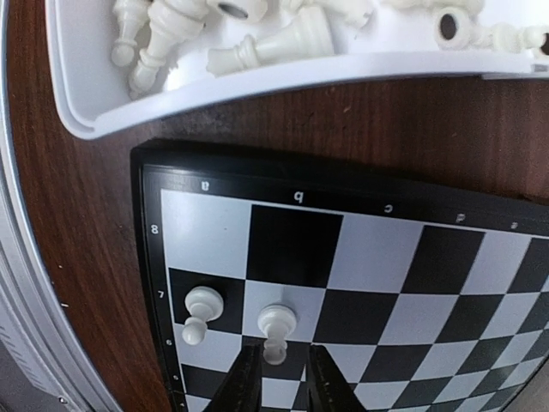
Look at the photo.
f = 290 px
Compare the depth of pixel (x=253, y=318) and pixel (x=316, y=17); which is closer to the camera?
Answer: pixel (x=316, y=17)
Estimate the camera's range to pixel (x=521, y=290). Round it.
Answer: 11 centimeters
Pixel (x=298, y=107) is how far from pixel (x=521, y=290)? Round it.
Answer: 14 centimeters
